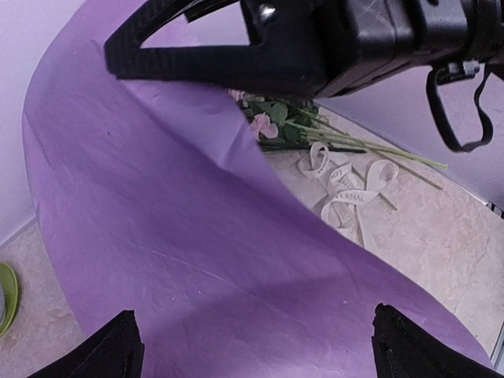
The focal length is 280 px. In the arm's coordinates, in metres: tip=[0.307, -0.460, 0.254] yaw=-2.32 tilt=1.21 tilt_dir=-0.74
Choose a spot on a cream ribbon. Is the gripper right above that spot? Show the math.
Cream ribbon: at (349, 193)
Going straight down, the gripper lands at: (261, 376)
Offset right in the image ≈ 0.153 m
Offset up in the image ≈ 0.266 m
Image right, in the arm's axes = (cos(yaw), sin(yaw)) = (cos(-2.32), sin(-2.32)) = (-0.681, -0.732)
Image up, in the arm's axes = (-sin(yaw), cos(yaw)) = (0.732, -0.681)
Move = offset right * image right + offset up * image up = 0.153 * (-0.681, -0.732) + 0.266 * (0.732, -0.681) = (0.091, -0.293) m
Target = tip + move = (0.307, -0.460) + (0.091, -0.293) = (0.398, -0.753) m
Distance to move = sqrt(0.091^2 + (-0.293)^2) = 0.307 m
Lined up (within 0.02 m)? 0.307 >= 0.02, so no
